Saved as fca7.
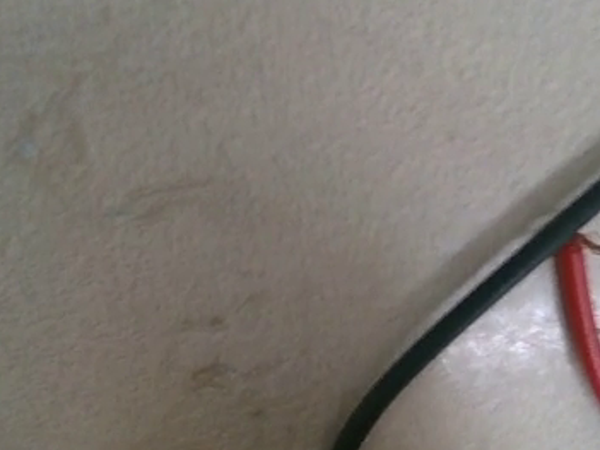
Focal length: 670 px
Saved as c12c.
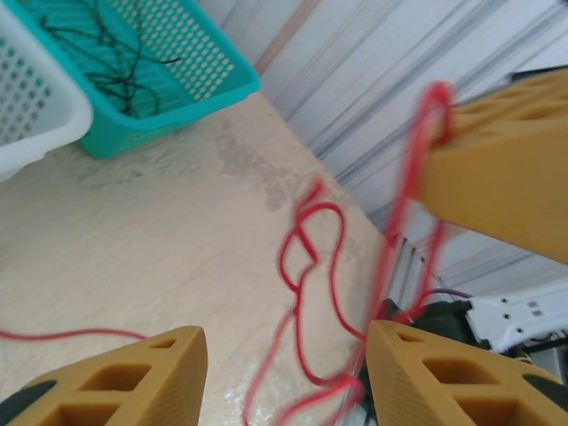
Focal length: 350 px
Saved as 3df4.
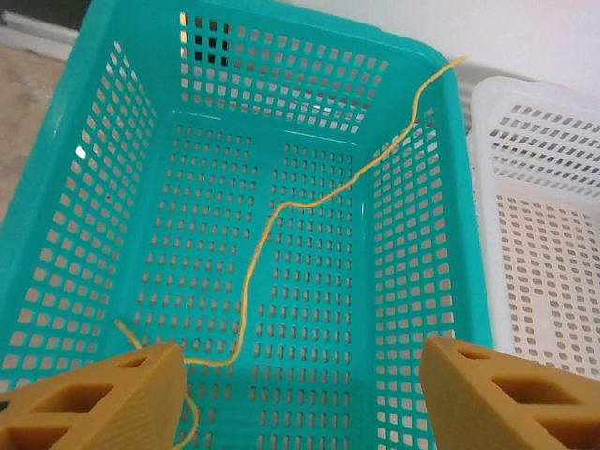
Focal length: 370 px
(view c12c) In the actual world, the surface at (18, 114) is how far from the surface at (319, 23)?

~0.540 m

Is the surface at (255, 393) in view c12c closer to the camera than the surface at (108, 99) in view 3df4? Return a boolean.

false

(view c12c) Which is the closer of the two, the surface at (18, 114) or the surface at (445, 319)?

the surface at (18, 114)

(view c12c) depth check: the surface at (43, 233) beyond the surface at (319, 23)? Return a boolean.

false

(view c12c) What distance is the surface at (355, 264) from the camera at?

~0.596 m

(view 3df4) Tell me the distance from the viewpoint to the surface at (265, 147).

~0.337 m

